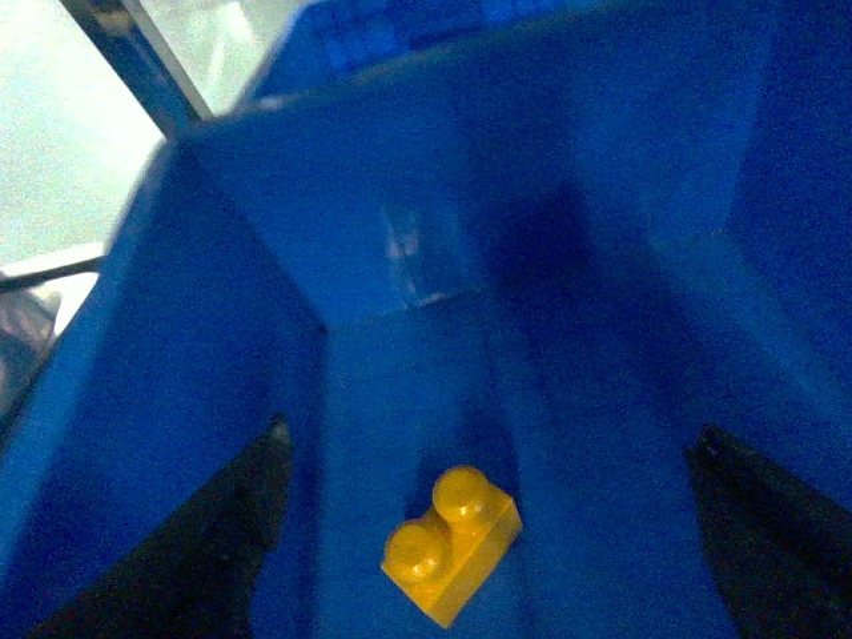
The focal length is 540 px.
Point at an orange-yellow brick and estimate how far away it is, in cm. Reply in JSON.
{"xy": [451, 543], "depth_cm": 24.4}
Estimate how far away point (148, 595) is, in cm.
6.4
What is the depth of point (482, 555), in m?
0.252
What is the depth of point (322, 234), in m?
0.356
